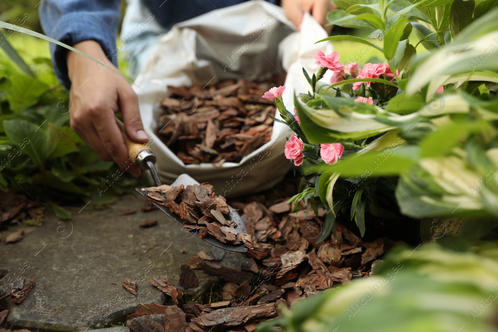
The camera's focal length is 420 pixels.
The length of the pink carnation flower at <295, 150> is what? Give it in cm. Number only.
3.5
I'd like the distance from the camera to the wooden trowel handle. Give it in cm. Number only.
58.0
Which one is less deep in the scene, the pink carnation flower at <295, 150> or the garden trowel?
pink carnation flower
